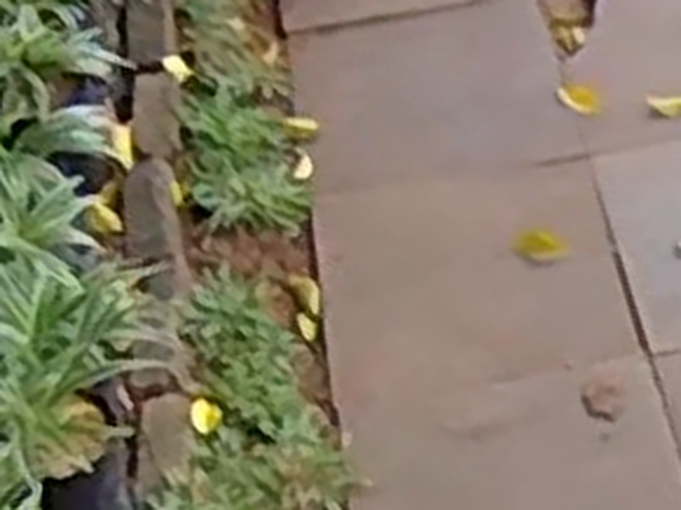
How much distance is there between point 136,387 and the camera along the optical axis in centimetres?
154.7

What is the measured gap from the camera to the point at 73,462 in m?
1.299

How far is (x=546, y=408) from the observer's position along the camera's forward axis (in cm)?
154.7

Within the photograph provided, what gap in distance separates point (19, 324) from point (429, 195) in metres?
0.536

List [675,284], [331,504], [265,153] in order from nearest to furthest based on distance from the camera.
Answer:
[331,504], [675,284], [265,153]

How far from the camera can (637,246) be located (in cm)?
168.6

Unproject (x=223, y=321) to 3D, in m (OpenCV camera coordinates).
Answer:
(-0.117, 0.068, 1.650)

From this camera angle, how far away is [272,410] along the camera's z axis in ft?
5.107

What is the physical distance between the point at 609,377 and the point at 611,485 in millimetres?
132

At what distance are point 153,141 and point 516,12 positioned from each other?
488 millimetres

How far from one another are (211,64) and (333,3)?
0.198 metres

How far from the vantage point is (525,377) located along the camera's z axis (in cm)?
157.6

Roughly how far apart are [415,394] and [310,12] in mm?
657

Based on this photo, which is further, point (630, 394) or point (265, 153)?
point (265, 153)

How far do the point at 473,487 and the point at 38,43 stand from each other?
665 millimetres

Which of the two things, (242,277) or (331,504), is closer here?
(331,504)

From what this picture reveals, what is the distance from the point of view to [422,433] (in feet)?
5.044

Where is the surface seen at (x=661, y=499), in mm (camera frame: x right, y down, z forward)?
(286, 218, 1435)

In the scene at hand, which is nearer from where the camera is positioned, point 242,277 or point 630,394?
point 630,394

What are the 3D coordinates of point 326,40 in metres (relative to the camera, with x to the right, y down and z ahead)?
(-0.016, -0.254, 1.973)

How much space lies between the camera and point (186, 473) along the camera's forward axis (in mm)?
1475

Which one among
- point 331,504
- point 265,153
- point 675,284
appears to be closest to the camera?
point 331,504

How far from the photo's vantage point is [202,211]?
5.816ft
